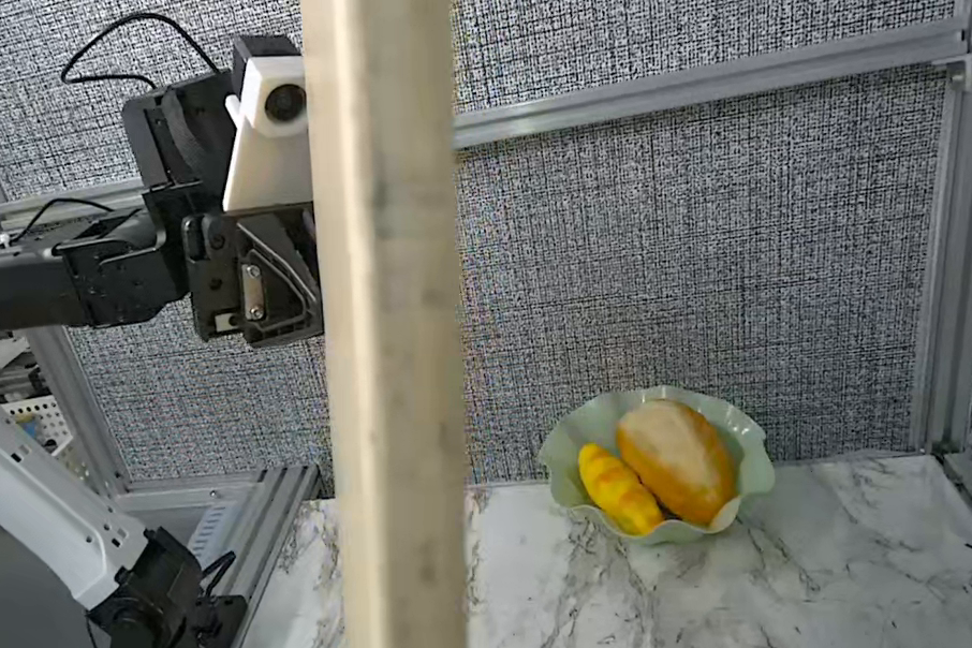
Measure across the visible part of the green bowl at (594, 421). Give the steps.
Real size ≈ 22.5 cm
Opposite edges: (548, 479), (767, 451)
Size in pixels = sqrt((767 - 548)^2 + (479 - 451)^2) = 221 px
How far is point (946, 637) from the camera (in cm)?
59.3
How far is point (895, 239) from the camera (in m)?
0.717
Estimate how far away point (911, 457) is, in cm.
77.1
